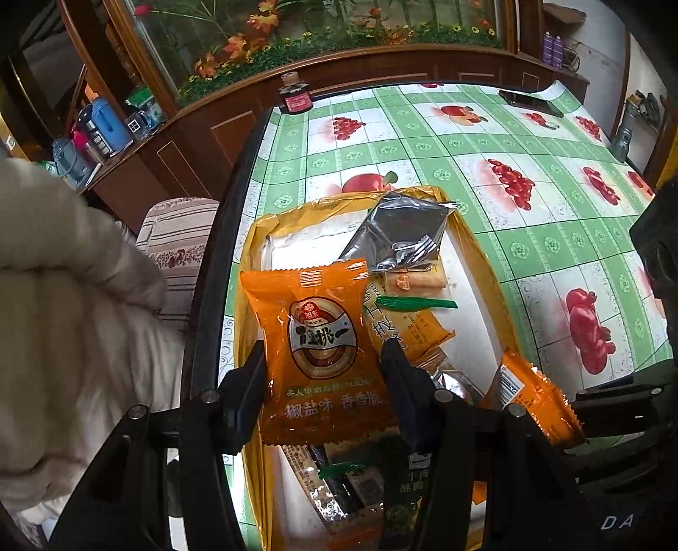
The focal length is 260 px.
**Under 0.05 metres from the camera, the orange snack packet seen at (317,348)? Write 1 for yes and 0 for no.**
0

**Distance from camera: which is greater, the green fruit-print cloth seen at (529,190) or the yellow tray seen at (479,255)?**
The green fruit-print cloth

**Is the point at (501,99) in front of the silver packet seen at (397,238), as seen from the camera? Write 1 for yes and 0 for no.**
0

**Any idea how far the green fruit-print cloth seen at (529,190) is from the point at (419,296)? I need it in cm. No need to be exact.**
23 centimetres

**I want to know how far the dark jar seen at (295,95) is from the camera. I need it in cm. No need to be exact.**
42 centimetres

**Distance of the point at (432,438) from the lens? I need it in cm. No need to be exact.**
6 centimetres

